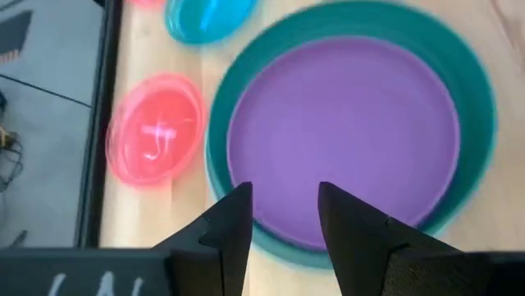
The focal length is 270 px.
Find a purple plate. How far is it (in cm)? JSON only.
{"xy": [345, 117], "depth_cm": 26.1}
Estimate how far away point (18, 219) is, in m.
1.744
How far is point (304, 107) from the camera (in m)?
0.274
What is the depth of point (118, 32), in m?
0.449
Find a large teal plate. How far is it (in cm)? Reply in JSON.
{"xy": [390, 21], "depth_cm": 25.7}
